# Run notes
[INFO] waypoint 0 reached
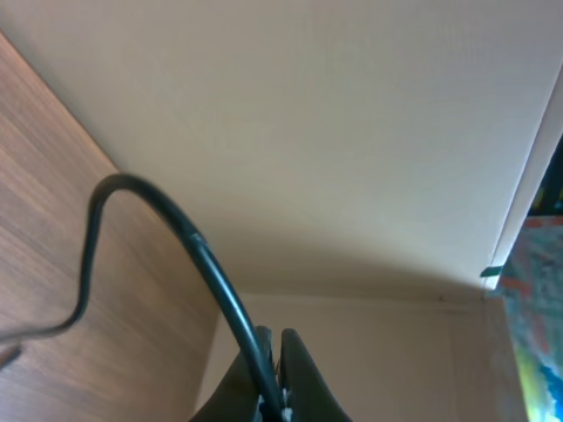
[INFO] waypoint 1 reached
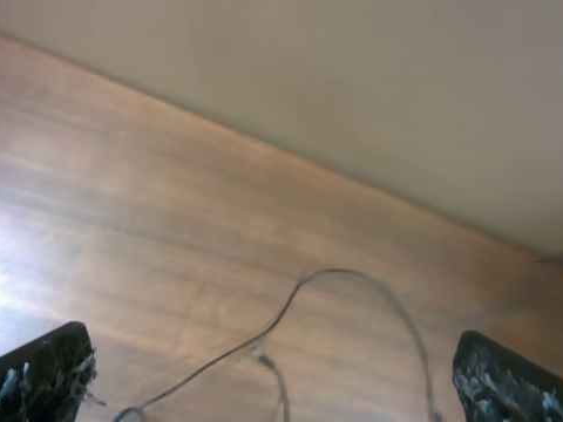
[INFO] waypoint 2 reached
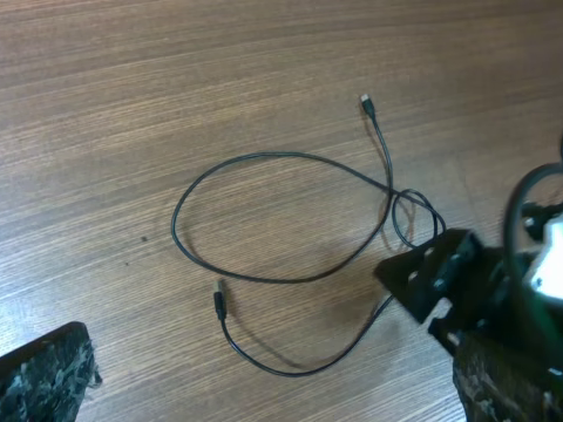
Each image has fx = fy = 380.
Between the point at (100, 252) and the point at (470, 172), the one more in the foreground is the point at (100, 252).
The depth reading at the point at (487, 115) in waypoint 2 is 44.2 centimetres.
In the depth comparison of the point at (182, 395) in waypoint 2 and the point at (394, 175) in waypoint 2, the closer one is the point at (182, 395) in waypoint 2.
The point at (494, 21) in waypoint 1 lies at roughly 43.9 centimetres from the camera.
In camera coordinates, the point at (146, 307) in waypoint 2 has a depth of 32.6 centimetres.
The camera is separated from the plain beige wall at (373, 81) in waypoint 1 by 53.9 centimetres.
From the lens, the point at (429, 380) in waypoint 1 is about 59.7 centimetres away.
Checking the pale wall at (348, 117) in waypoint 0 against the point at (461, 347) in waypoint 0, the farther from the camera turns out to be the point at (461, 347) in waypoint 0.
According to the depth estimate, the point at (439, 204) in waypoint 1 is 74.4 centimetres from the camera.
